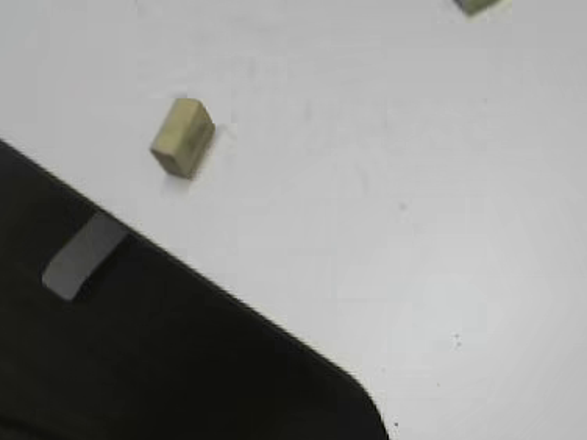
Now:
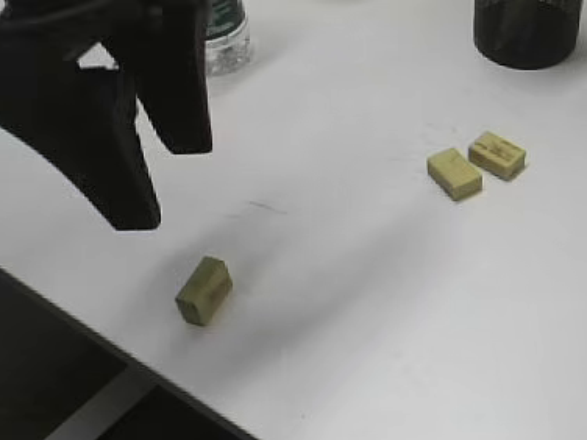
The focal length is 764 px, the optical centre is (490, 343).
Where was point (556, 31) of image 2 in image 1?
out of view
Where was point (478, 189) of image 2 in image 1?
[495, 0]
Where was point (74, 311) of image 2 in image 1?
[39, 156]
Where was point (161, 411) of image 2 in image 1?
hidden
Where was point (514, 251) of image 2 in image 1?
[537, 81]
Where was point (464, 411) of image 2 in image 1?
[478, 277]
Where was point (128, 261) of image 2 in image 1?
[93, 94]
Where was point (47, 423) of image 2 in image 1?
[58, 237]
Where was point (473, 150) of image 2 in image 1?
out of view
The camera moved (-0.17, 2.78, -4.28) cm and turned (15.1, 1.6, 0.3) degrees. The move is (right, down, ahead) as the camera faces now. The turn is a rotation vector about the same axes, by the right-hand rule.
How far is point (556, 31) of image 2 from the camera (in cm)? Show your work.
In image 1: out of view, so can't triangulate
Depth ≈ 54.0 cm
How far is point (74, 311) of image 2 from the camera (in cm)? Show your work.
In image 1: (39, 156)
Lens distortion: small
With the camera's turn undone = (39, 156) rotated by (-15.1, -1.6, -0.3) degrees = (23, 362)
Parallax in x = 23 - 74 = -51 px
Pixels from centre = 23 - 490 = -467 px
Depth = (focal length · move right - pixels from centre · move ahead) / parallax = (764 · (-0.17) - (-467) · (-4.28)) / (-51) = (-129.88 - 1998.76) / (-51) = -2128.64 / (-51) = 41.7 cm
